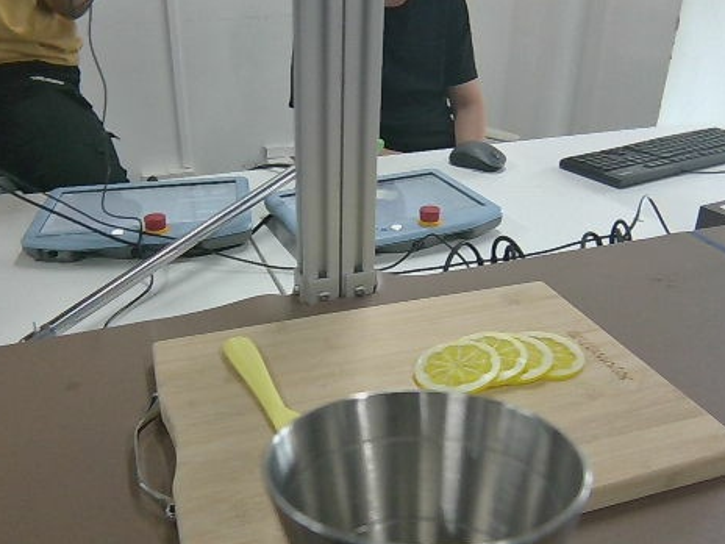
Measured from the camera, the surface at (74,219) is 960 millimeters away.
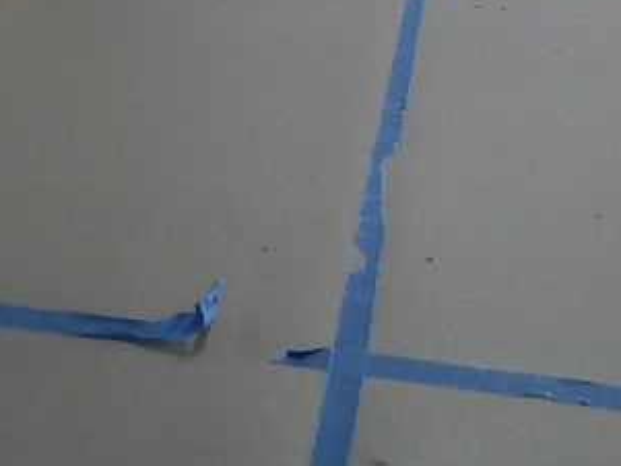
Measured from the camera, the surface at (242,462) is 237 millimeters away.
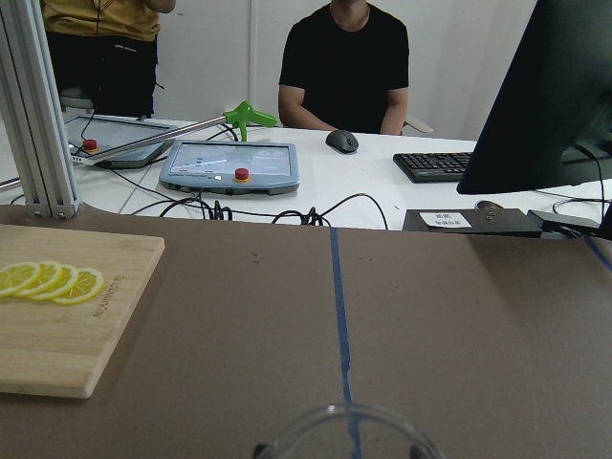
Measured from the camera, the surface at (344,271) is 584 millimeters away.
